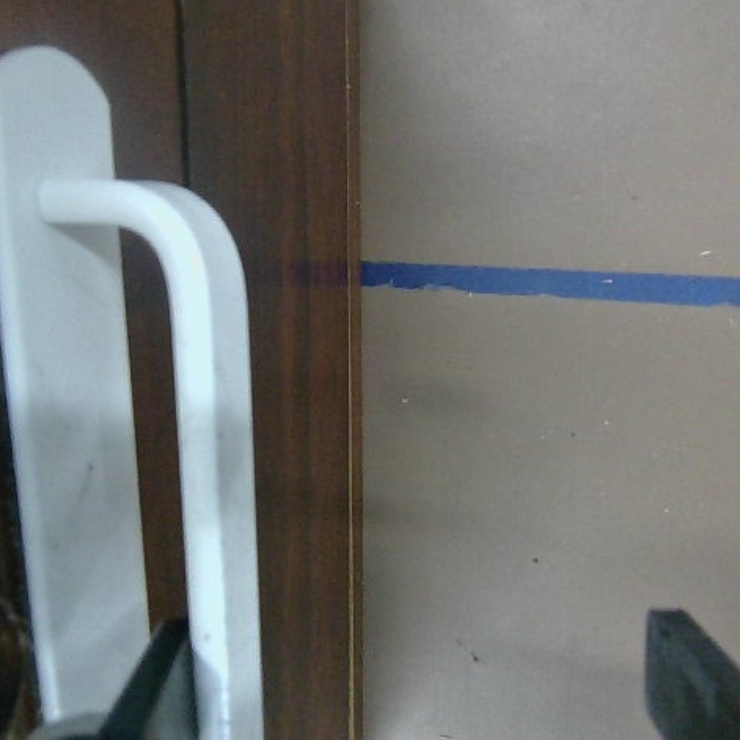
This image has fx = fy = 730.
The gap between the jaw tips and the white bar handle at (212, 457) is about 7cm.
